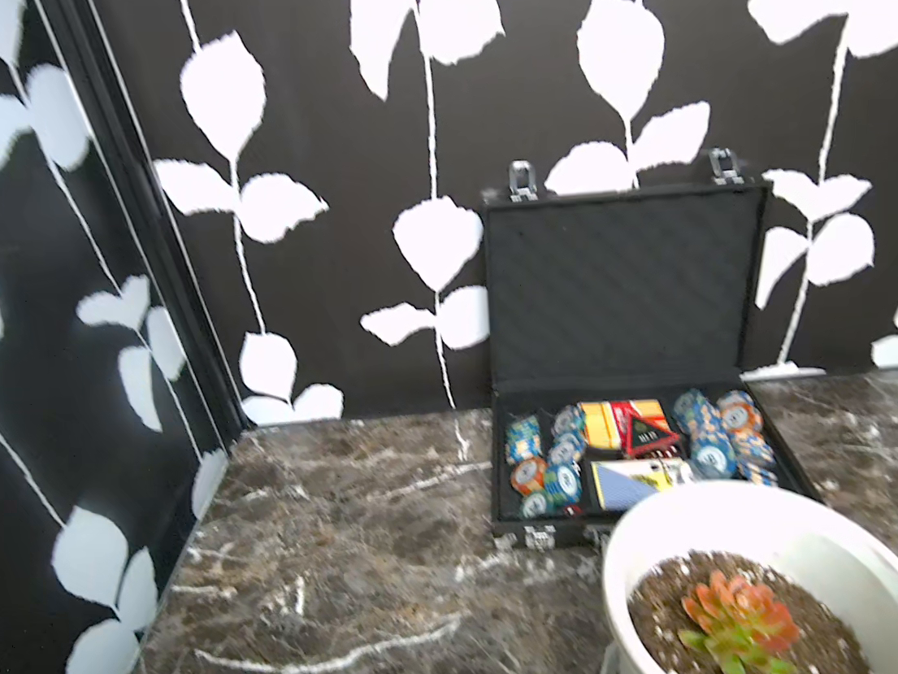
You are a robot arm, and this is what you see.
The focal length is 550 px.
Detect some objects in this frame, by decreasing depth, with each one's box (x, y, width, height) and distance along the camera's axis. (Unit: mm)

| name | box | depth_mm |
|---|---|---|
| black poker chip case | [484, 150, 333, 400] | 602 |
| yellow object | [581, 402, 39, 48] | 592 |
| poker chip | [717, 391, 45, 46] | 578 |
| poker chip | [548, 433, 38, 33] | 569 |
| poker chip | [510, 458, 36, 37] | 546 |
| poker chip | [731, 434, 44, 33] | 534 |
| poker chip | [692, 442, 39, 37] | 533 |
| poker chip | [543, 465, 38, 42] | 528 |

